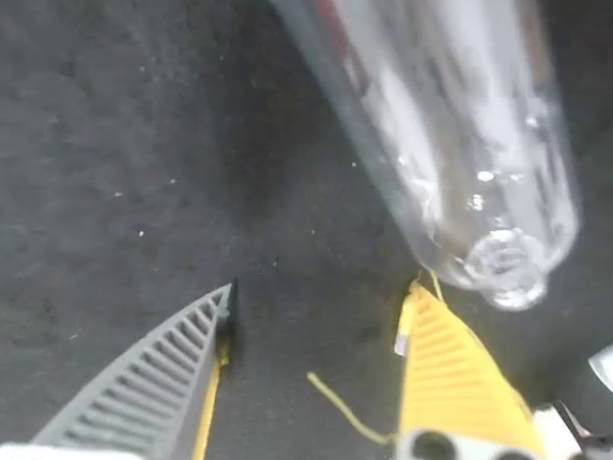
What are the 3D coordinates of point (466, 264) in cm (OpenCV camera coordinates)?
(5.1, 1.1, 15.8)

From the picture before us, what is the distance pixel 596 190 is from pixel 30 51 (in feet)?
0.520

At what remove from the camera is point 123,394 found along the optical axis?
0.089 m

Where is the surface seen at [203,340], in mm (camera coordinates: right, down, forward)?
(-23, 25, 108)

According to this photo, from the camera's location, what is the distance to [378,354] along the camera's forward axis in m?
0.181

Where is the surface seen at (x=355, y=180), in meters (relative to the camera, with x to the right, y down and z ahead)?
(0.014, -0.014, 0.135)

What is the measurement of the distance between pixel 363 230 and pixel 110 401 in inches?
3.34

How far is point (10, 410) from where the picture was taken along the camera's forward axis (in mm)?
164

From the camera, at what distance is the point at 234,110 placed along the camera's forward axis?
0.385ft

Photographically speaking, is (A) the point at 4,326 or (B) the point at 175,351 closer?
(B) the point at 175,351

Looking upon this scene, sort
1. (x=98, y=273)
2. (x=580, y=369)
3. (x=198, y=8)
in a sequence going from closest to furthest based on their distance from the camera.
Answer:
1. (x=198, y=8)
2. (x=98, y=273)
3. (x=580, y=369)

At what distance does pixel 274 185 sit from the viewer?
13.1 centimetres

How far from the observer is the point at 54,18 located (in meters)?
0.099

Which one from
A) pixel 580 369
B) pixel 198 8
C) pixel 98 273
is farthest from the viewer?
pixel 580 369

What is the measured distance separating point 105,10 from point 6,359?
0.114 meters

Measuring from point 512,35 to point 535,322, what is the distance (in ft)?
0.365

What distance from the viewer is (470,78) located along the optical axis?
12.4 cm

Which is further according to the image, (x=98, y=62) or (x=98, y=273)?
(x=98, y=273)

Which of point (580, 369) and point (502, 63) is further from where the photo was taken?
point (580, 369)

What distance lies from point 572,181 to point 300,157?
84 mm

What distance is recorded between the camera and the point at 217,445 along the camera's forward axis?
0.196m

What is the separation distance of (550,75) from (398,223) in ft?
0.180

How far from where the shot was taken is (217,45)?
108mm
